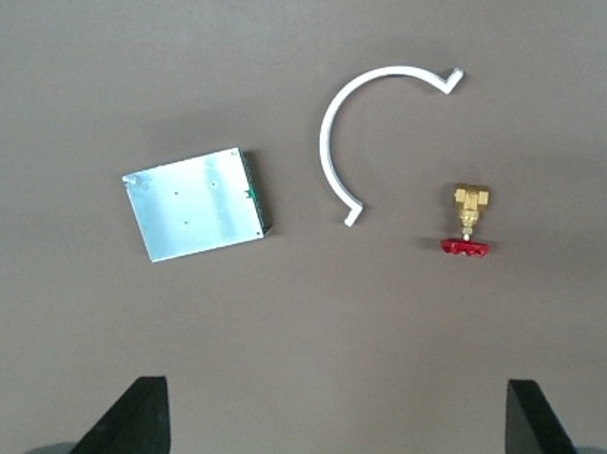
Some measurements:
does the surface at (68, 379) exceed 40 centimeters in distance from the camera yep
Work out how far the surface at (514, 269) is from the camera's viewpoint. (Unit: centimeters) 62.0 centimeters
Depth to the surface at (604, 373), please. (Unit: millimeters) 634 millimeters
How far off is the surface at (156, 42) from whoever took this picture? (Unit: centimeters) 61.8 centimeters
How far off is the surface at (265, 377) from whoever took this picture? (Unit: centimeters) 70.6 centimeters
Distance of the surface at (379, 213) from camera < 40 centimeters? nope
